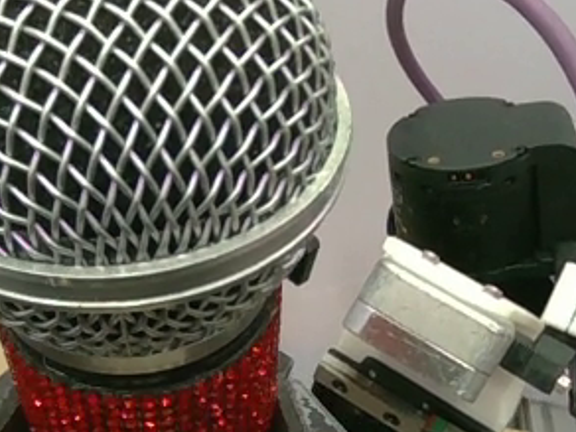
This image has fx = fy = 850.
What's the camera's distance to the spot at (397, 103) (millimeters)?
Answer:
651 millimeters
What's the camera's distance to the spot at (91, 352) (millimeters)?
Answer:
92 millimeters
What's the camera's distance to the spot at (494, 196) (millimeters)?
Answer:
310 millimeters
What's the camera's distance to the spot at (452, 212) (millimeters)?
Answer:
316 millimeters
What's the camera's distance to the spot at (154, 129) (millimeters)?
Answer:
76 millimeters
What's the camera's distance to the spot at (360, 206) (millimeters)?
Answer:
703 millimeters
